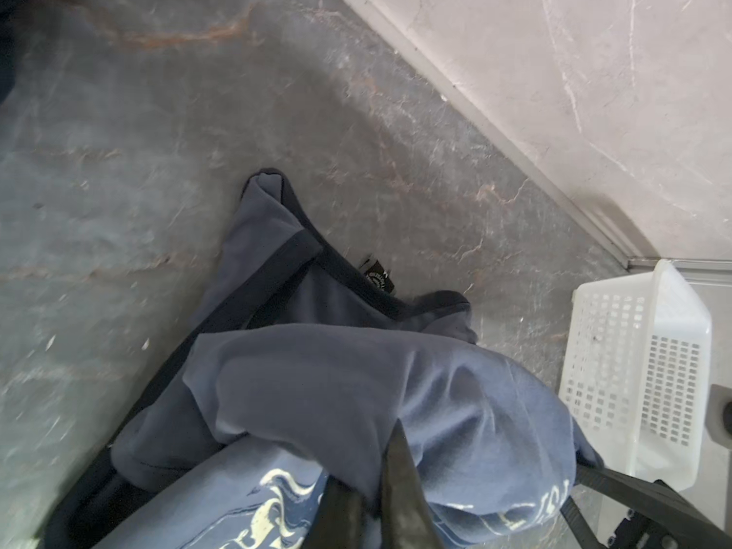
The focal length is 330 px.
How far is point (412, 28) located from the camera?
11.10 inches

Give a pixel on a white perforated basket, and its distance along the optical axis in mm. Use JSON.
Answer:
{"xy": [635, 361], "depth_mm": 376}

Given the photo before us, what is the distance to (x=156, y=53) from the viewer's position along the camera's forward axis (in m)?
0.18

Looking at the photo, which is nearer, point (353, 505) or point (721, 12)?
point (353, 505)

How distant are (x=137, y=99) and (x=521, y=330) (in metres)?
0.42

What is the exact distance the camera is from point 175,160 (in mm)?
192

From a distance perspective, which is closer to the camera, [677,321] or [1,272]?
[1,272]

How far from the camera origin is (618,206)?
18.09 inches

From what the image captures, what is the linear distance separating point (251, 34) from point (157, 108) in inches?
3.02

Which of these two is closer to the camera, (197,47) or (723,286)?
(197,47)

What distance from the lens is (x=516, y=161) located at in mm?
384

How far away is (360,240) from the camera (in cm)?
26.7

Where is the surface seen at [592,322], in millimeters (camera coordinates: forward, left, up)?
(440, -307, -60)

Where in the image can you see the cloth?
[361,382]

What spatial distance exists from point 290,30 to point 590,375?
1.594 ft

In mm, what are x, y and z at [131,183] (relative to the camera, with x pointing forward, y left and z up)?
(181, 129, 47)

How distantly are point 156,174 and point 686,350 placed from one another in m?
0.78

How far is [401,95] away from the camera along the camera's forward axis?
0.921 feet

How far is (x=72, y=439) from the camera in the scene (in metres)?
0.18
